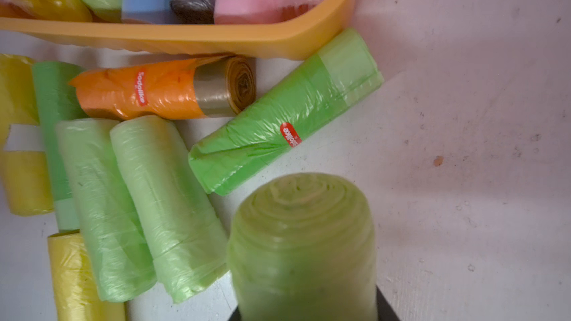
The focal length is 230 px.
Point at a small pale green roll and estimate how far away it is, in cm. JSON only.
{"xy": [186, 237], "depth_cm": 17.5}
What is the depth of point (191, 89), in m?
0.173
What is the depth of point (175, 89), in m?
0.176
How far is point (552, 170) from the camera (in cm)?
15.9
